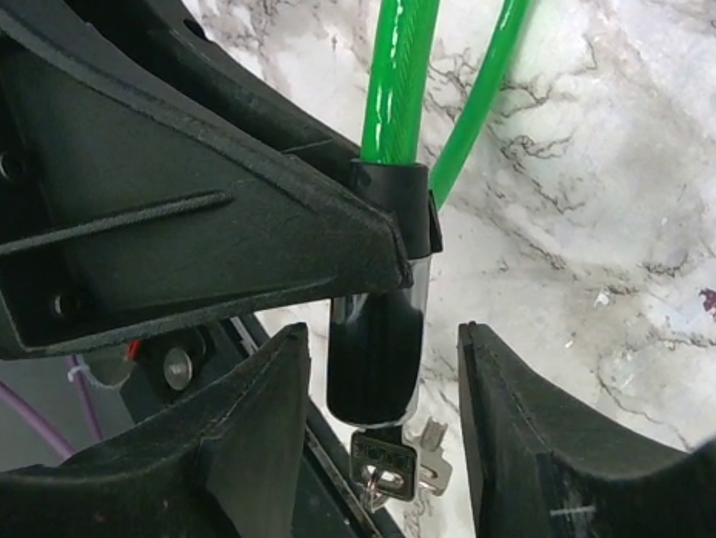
Question: I need to know which is nearer the camera, the white-and-grey marbled counter located at (x=712, y=116) or point (x=411, y=222). Tell me briefly.
Answer: Point (x=411, y=222), by the look of it.

Question: What's the camera's distance to point (x=94, y=56)? Tell me briefly.
Answer: About 11.6 centimetres from the camera.

Question: Which is farther from the spot the photo was taken from, point (x=137, y=202) or point (x=602, y=464)? Answer in a sentence.
Answer: The more distant is point (x=137, y=202).

Question: What's the camera's distance to point (x=650, y=73)? Tell me briefly.
Answer: Somewhere near 25.9 centimetres.

